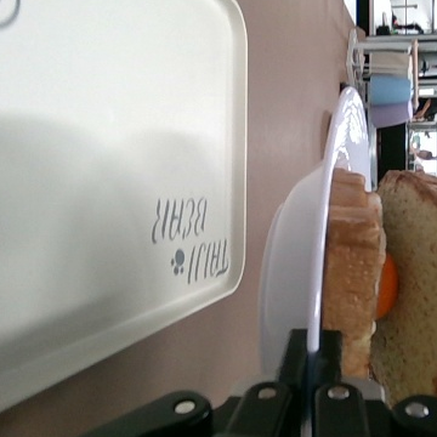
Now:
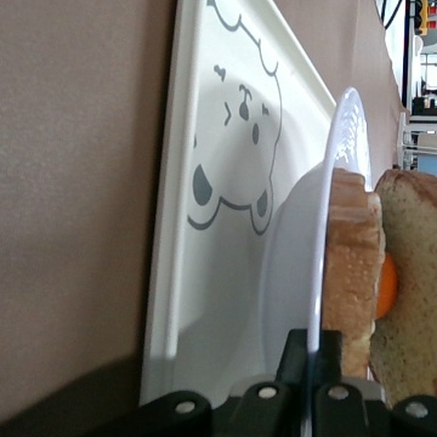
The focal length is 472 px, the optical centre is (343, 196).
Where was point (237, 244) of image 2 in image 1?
out of view
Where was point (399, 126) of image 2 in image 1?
[349, 44]
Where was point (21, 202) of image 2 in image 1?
out of view
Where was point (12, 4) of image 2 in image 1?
out of view
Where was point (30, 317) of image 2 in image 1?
out of view
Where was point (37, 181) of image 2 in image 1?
out of view
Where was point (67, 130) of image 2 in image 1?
out of view
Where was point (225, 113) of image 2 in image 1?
out of view
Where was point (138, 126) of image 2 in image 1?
out of view
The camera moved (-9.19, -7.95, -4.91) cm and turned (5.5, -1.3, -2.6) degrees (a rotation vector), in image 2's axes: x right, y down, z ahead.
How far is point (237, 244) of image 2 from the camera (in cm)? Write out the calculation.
Same point in image 1: out of view, so can't triangulate
Estimated depth ≈ 22.4 cm
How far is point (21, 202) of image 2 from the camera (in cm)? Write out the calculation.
Same point in image 1: out of view, so can't triangulate
Estimated depth ≈ 10.7 cm
